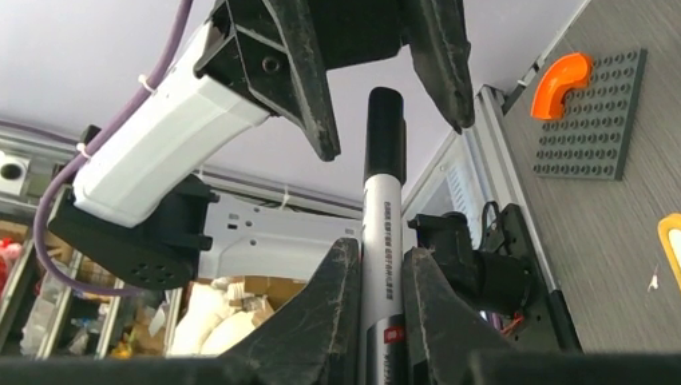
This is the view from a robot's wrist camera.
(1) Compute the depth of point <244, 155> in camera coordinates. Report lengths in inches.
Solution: 34.4
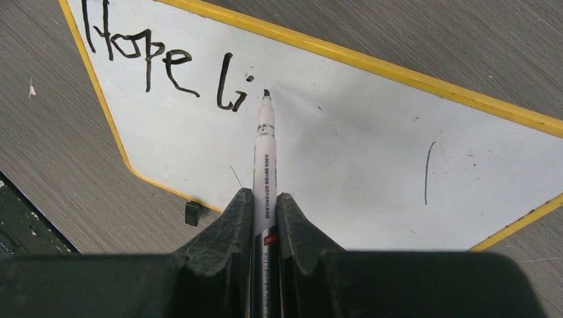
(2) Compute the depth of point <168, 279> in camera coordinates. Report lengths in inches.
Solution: 1.4
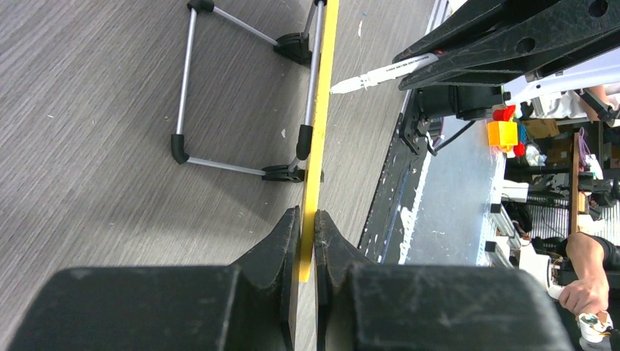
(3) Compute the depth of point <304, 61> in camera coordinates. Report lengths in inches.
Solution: 14.8
